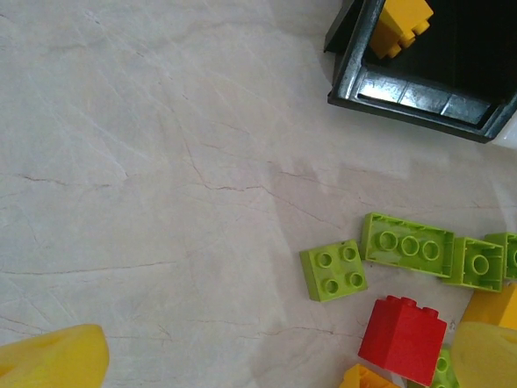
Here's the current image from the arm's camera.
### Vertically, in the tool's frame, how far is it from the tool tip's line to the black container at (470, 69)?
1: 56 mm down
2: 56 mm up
2: 56 mm up

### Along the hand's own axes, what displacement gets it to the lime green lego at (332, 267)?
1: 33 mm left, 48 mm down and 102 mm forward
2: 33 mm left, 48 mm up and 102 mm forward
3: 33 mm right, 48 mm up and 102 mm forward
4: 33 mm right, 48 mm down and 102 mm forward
4: 33 mm right, 48 mm down and 102 mm forward

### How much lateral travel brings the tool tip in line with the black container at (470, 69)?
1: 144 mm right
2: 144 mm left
1: 144 mm right

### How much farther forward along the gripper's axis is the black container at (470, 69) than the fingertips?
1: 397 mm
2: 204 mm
2: 204 mm

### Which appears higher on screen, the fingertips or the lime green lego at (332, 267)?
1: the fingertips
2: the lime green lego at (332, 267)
2: the lime green lego at (332, 267)

